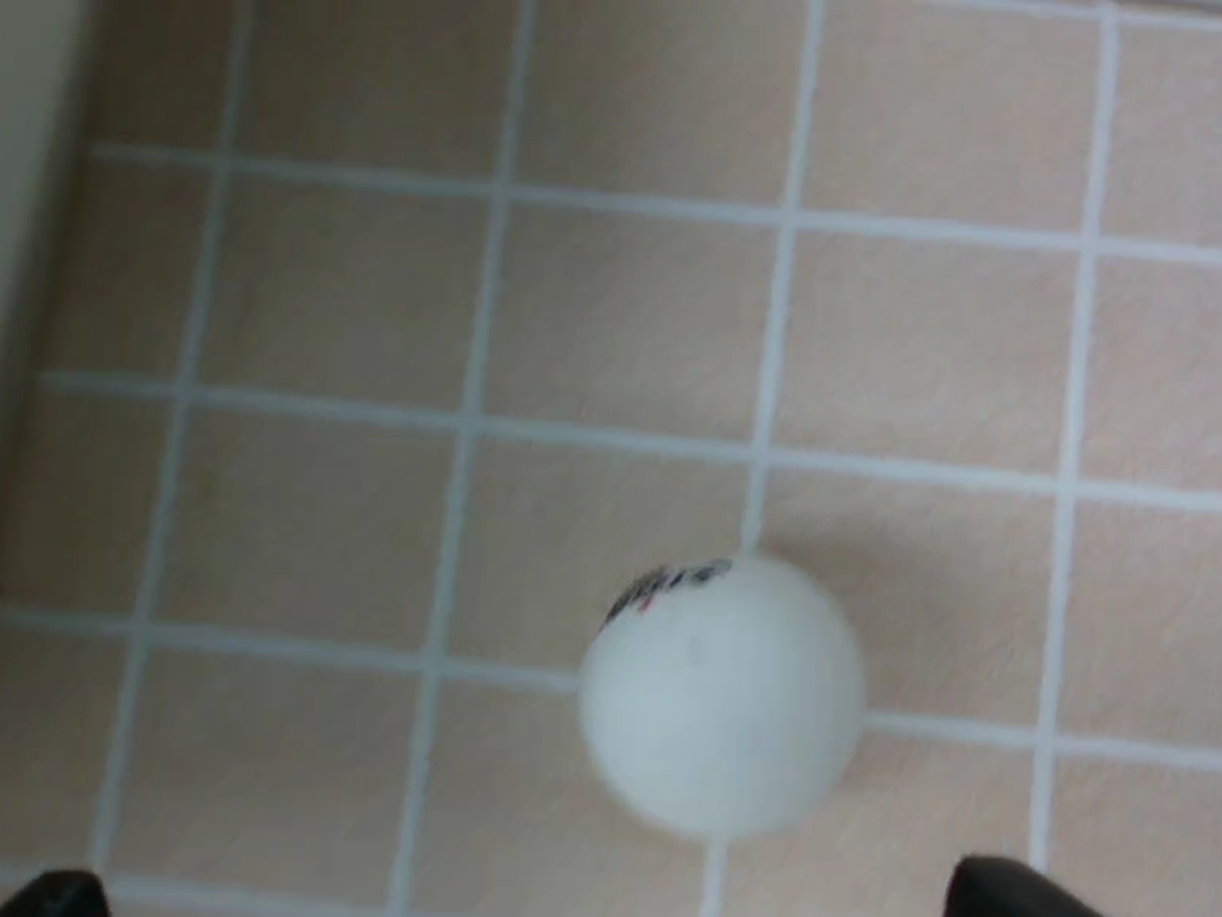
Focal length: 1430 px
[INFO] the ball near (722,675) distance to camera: 19cm
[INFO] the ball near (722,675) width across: 4cm
